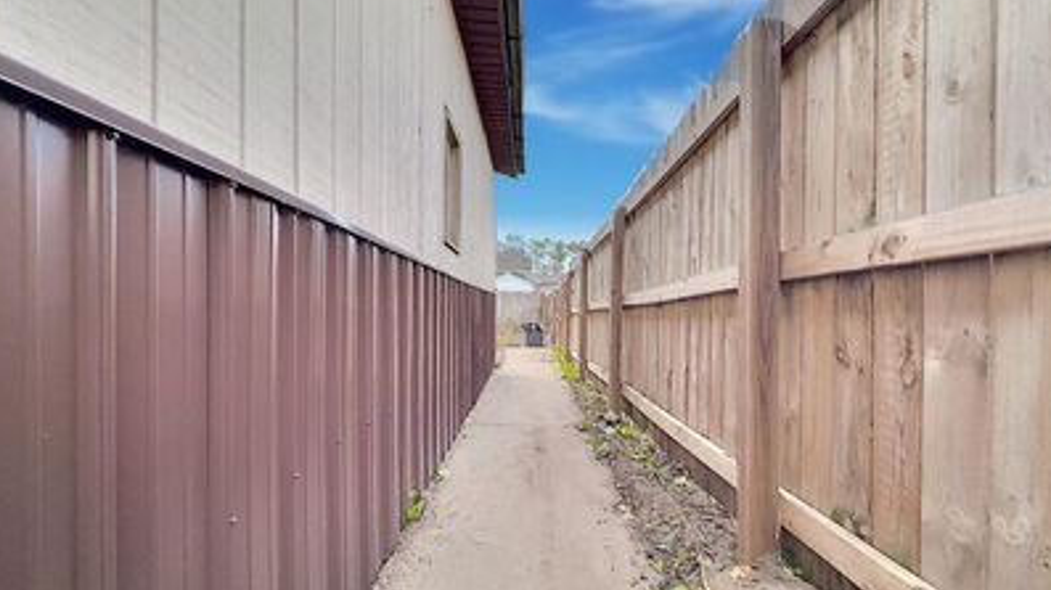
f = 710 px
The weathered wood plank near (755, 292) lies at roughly two hundred twenty-six centimetres from the camera.
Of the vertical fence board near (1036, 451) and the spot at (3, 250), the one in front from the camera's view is the spot at (3, 250).
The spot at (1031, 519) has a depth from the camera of one hundred thirty-six centimetres.
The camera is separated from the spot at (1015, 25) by one hundred forty-one centimetres.
